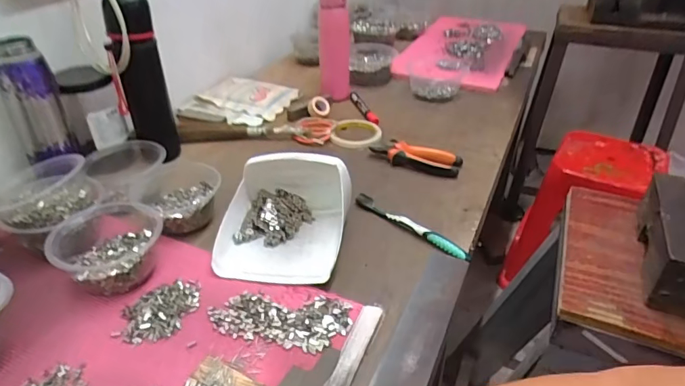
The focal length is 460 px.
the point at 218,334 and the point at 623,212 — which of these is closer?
the point at 218,334

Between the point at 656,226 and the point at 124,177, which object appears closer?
the point at 656,226

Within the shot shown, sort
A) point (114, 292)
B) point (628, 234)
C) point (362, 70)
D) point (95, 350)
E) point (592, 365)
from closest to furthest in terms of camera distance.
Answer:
point (95, 350), point (114, 292), point (592, 365), point (628, 234), point (362, 70)

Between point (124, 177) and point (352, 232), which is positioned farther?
point (124, 177)

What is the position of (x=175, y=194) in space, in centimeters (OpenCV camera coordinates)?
(-23.7, 0.1, 65.5)

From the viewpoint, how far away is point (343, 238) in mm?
600

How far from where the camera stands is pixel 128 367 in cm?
43.7

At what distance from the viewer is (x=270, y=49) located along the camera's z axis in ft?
3.749

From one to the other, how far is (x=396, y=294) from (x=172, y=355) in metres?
0.243

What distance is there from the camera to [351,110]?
91.6 centimetres

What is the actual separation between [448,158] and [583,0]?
1439mm

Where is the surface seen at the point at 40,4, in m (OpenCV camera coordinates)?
(-0.425, -0.265, 0.647)

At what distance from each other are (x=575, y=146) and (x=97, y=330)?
130.4 cm

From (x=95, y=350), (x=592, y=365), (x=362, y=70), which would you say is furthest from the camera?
(x=362, y=70)

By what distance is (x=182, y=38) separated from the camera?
112.9 centimetres

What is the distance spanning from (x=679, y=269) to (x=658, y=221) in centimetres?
8.9

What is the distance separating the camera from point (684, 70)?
136.7 cm

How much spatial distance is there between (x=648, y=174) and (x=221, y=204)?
1.142m

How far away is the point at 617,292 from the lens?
0.576 meters

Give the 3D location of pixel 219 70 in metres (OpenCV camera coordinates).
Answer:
(-0.322, -0.320, 1.207)

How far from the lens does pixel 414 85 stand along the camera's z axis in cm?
98.5

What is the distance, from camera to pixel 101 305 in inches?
19.64

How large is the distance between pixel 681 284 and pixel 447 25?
43.24 inches
